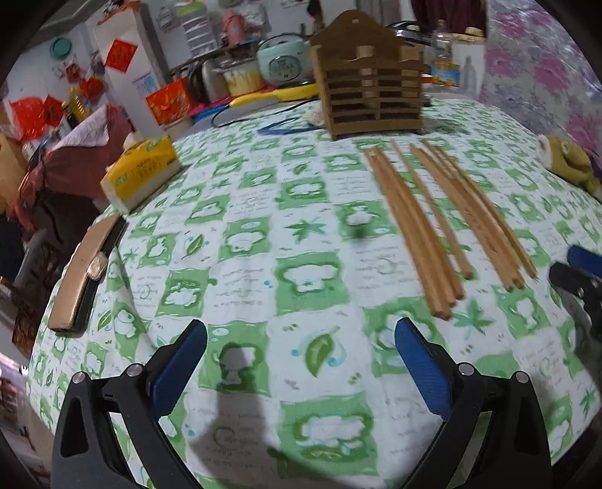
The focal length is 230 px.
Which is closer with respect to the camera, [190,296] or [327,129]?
[190,296]

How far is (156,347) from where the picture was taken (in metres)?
0.12

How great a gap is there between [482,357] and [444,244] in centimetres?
8.5

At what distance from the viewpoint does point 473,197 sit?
16.7 cm

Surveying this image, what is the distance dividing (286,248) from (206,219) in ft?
0.32

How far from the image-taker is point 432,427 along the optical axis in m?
0.07

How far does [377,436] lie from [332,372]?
0.134 ft

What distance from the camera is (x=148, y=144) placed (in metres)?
0.26

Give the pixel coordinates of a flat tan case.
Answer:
(83, 278)

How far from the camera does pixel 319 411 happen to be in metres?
0.09

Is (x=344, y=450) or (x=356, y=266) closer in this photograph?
(x=344, y=450)

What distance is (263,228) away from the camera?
7.33 inches

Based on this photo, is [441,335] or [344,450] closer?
[344,450]

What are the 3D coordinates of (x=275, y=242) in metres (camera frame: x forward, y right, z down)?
(0.173, -0.020, -0.010)

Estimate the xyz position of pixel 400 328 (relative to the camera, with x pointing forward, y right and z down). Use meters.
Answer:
(0.102, 0.048, 0.035)

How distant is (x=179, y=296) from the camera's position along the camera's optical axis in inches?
6.00

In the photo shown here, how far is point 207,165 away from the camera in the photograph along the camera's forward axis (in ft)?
0.99

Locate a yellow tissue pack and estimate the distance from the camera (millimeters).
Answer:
(141, 173), 256 millimeters

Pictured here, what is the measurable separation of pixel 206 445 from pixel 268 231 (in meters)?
0.16
